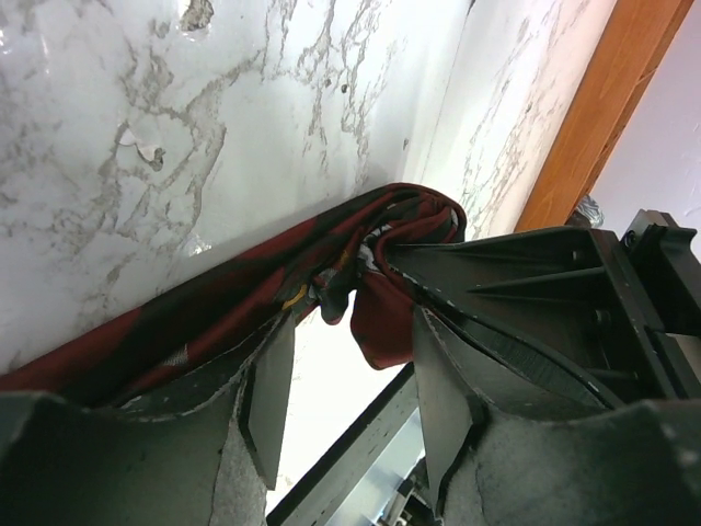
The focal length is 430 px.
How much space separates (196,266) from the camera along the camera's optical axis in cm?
11.7

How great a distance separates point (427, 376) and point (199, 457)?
7.3 cm

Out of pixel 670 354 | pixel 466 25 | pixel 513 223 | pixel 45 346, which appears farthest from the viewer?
pixel 513 223

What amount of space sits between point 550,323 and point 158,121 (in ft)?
0.43

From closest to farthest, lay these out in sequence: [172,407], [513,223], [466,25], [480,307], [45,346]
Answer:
[172,407]
[45,346]
[480,307]
[466,25]
[513,223]

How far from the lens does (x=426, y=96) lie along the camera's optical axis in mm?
180

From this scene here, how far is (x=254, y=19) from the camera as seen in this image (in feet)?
0.31

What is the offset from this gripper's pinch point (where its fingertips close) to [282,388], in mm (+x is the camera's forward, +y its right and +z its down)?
(-23, -20, 18)

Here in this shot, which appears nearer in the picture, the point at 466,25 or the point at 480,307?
the point at 480,307

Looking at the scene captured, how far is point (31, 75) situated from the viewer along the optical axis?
6.7 centimetres

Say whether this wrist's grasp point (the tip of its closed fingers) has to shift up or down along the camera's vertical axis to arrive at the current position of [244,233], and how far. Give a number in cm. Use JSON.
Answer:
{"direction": "up", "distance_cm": 2.8}

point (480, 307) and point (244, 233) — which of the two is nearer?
point (244, 233)

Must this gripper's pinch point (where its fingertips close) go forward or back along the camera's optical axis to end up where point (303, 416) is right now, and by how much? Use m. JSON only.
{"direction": "forward", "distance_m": 0.094}

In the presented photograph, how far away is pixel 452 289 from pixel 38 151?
0.403ft

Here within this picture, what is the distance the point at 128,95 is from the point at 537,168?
18.19 inches

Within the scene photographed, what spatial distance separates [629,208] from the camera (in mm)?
695

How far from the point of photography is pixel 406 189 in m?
0.19

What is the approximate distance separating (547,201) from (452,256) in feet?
1.31

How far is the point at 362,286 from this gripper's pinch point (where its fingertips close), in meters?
0.02

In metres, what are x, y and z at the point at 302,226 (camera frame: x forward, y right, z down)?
(0.146, -0.018, -0.013)

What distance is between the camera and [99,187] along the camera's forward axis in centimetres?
8.4

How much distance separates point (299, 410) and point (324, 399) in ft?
0.09

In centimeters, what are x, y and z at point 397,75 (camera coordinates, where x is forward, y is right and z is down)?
(15.3, 1.4, -6.8)

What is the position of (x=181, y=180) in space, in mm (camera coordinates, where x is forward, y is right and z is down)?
(100, -41, -20)

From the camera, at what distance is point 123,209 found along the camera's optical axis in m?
0.09

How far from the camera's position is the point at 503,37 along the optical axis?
0.22 metres

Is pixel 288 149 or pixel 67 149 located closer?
pixel 67 149
